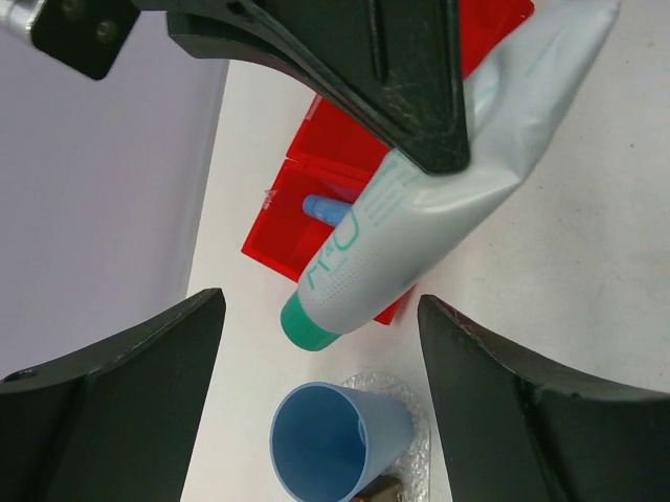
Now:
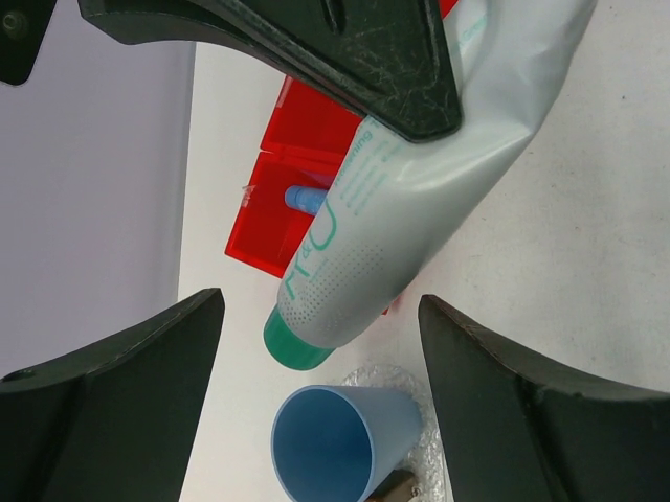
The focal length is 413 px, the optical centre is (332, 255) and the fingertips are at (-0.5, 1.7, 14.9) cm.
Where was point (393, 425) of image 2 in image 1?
[386, 430]
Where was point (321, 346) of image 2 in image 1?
[331, 331]
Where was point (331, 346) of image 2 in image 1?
[339, 331]
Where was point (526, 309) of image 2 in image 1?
[522, 333]
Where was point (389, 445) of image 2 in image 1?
[382, 447]
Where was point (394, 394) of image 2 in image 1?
[389, 402]
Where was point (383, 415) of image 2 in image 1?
[378, 419]
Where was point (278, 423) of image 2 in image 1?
[280, 414]
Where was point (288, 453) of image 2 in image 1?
[286, 444]
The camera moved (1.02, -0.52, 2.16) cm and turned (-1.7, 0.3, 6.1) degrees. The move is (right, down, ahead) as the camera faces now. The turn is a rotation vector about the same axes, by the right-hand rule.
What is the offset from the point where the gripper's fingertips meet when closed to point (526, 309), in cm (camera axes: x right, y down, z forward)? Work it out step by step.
In image 1: (522, 333)
Lens distortion: small
Corrected for the turn = (522, 333) rotated by (1.7, -0.3, -6.1) degrees = (525, 300)
Disparity in y = 300 - 309 = -9 px, too small to triangulate
Depth by eye ≈ 35.4 cm
Right of the camera = (x - centre x) * depth / focal length = (526 - 332) * 35.4 / 413 = 16.6 cm
Down from the camera = (y - centre y) * depth / focal length = (309 - 255) * 35.4 / 413 = 4.6 cm
Offset = (right, down, depth) - fingertips = (16.6, 4.6, 35.4) - (-0.5, 1.7, 14.9) = (17.1, 2.9, 20.5) cm
If I closed now, would that point be between the fingertips? no
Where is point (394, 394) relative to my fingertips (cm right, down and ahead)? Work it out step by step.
In image 1: (389, 402)
Lens distortion: small, but the parallax is too slight for a reliable depth
Depth by eye ≈ 36.5 cm
Right of the camera = (x - centre x) * depth / focal length = (394 - 332) * 36.5 / 413 = 5.5 cm
Down from the camera = (y - centre y) * depth / focal length = (394 - 255) * 36.5 / 413 = 12.3 cm
Offset = (right, down, depth) - fingertips = (5.5, 12.3, 36.5) - (-0.5, 1.7, 14.9) = (6.0, 10.6, 21.6) cm
If I closed now, would that point be between the fingertips? no
